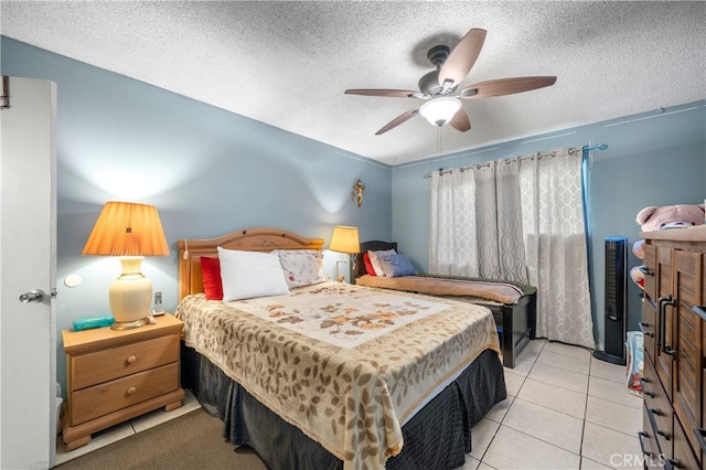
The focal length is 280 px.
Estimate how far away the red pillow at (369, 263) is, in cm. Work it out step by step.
Edge pixels: (364, 252), (373, 276)
Physical size ≈ 34.8 cm
Apparent size = sqrt((373 - 364)^2 + (276 - 252)^2) = 26 px
Depth = focal length * physical size / apparent size = 280 * 34.8 / 26 = 374.8 cm
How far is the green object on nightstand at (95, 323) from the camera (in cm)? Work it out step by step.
Edge pixels: (72, 326), (113, 319)
Physical size ≈ 28.0 cm
Apparent size = sqrt((113 - 72)^2 + (326 - 319)^2) = 42 px
Depth = focal length * physical size / apparent size = 280 * 28.0 / 42 = 186.7 cm
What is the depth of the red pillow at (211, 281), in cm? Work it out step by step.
Edge pixels: (209, 256), (214, 300)
Physical size ≈ 35.9 cm
Apparent size = sqrt((214 - 209)^2 + (300 - 256)^2) = 44 px
Depth = focal length * physical size / apparent size = 280 * 35.9 / 44 = 228.5 cm
